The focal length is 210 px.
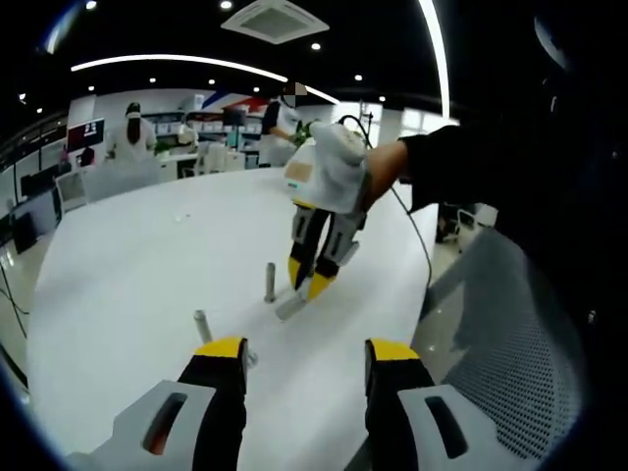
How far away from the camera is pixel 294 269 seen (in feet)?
0.873

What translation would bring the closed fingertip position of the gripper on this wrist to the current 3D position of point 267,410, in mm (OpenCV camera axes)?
(-45, 95, 26)

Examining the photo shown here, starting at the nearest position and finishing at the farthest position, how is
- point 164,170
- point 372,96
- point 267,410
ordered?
point 267,410 → point 164,170 → point 372,96

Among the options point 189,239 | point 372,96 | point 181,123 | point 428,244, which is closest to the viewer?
point 189,239

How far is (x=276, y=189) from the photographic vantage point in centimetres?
88.9

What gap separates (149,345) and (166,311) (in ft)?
0.202

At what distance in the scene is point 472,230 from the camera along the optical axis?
9.776ft

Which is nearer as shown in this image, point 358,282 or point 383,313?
point 383,313

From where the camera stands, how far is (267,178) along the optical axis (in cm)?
114.0

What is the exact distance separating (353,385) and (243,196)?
2.346 feet

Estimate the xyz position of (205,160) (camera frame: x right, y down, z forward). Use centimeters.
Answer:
(-150.8, -116.8, 249.2)

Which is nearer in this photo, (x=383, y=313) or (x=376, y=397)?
(x=376, y=397)

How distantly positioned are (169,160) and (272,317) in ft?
9.434

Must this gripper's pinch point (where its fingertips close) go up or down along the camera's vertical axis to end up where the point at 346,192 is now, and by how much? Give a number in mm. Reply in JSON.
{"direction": "up", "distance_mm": 102}

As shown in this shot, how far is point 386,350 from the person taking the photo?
3.45 inches

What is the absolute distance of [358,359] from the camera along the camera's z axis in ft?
0.680

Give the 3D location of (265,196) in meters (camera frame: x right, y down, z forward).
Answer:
(-0.180, -0.177, 0.767)

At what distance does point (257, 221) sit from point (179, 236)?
21.0cm

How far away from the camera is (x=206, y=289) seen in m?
0.275

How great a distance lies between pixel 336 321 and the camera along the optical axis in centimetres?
26.0

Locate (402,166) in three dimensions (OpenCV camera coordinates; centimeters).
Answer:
(11.0, -9.4, 22.5)

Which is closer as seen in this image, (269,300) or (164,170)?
(269,300)

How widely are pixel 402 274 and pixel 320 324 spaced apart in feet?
0.721

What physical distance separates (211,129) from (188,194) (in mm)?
4516

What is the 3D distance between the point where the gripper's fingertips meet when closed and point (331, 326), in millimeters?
146

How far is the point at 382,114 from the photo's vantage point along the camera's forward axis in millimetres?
3924

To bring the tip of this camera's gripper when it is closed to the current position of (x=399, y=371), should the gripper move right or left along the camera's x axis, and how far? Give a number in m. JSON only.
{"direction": "right", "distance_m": 0.033}
